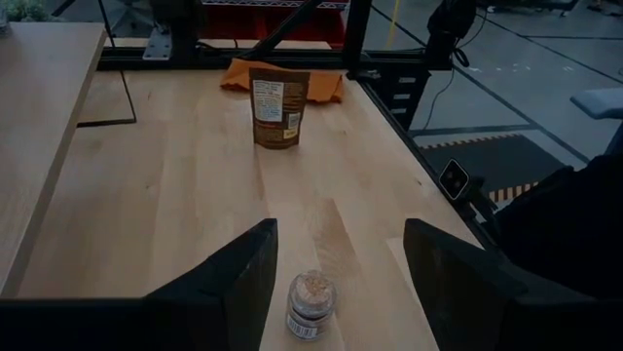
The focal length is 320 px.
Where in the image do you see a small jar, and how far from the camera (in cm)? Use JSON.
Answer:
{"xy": [311, 306], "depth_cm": 25.0}

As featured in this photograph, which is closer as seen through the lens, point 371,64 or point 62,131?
point 62,131

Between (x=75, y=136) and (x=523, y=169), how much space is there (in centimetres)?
212.0

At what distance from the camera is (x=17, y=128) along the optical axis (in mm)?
231

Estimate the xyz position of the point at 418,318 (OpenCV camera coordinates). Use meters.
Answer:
(0.103, 0.138, 0.309)

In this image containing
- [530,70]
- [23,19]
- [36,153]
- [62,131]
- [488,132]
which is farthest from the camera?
[530,70]

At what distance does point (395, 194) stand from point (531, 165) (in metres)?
1.893

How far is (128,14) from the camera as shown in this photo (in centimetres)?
288.3

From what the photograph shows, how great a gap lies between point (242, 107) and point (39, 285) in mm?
378

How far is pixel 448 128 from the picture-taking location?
2.129 metres

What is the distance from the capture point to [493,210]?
0.391 m

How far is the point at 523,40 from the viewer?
3.900m

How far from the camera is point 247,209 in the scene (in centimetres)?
39.0

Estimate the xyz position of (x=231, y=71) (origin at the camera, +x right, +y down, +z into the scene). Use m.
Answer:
(-0.165, -0.214, 0.630)

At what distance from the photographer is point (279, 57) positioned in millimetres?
713

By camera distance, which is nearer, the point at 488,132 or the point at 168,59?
the point at 168,59

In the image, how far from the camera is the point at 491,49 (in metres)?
3.512

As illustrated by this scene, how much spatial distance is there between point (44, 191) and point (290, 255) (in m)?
0.222
